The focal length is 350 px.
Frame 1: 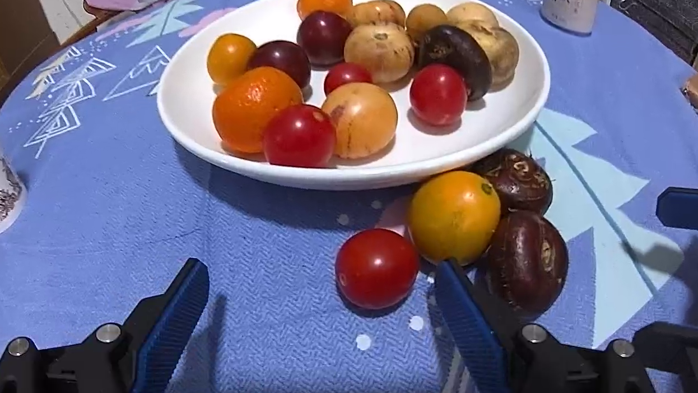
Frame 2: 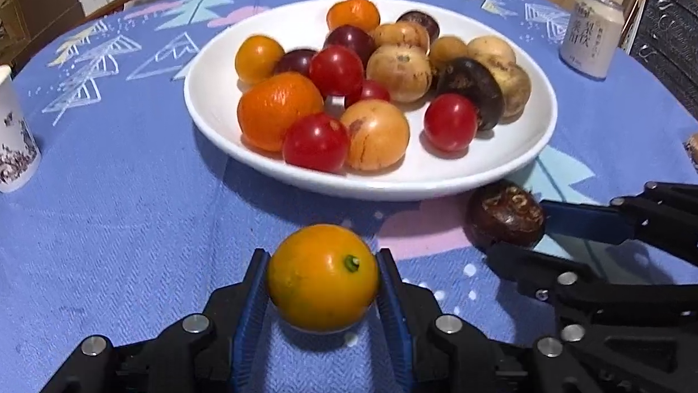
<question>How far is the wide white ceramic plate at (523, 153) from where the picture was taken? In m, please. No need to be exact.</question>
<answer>0.15m.</answer>
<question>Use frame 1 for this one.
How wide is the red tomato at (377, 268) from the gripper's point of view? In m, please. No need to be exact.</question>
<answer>0.03m.</answer>
